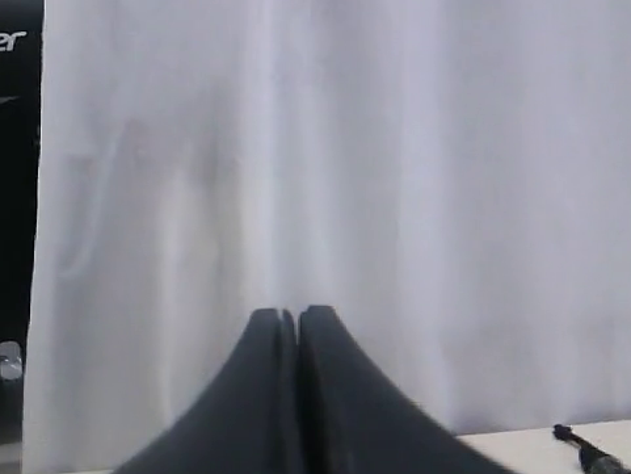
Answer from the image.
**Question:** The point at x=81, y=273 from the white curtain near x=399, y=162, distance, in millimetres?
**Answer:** Around 350 millimetres, point to point.

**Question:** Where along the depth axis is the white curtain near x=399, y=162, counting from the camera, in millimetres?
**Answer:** 685 millimetres, roughly.

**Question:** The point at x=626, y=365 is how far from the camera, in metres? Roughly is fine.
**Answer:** About 0.75 metres.

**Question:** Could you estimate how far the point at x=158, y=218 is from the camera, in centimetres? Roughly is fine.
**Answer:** The depth is 66 centimetres.

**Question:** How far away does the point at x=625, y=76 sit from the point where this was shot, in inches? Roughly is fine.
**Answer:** 28 inches or so.

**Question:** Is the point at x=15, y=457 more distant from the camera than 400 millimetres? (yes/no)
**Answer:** yes

